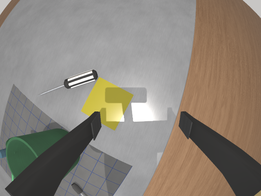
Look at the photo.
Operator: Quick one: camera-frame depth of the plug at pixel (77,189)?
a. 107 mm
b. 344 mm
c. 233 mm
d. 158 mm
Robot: d
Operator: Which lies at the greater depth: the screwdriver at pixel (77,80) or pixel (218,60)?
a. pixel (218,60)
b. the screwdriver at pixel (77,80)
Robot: a
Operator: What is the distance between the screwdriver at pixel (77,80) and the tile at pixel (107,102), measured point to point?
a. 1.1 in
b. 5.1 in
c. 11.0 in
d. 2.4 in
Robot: d
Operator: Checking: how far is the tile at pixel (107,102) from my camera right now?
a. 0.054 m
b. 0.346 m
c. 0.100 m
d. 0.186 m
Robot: d
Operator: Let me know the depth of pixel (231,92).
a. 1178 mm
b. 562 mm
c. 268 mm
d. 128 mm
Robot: a
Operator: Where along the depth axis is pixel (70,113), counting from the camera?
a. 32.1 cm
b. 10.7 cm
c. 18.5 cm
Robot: c
